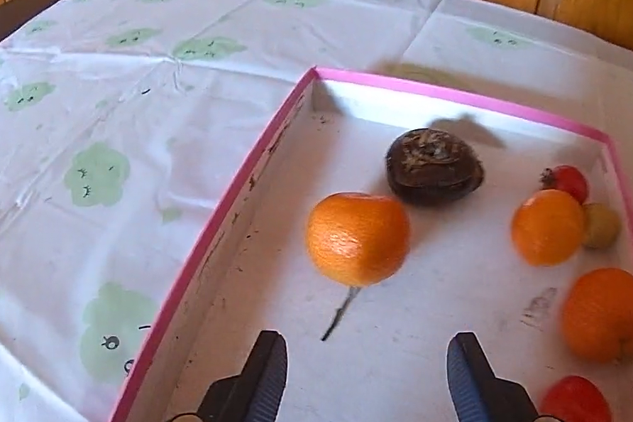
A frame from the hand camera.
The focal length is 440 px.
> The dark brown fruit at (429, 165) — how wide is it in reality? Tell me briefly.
Somewhere near 4.5cm.
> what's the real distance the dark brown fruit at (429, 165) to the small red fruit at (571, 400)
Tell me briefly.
Around 12.2cm.
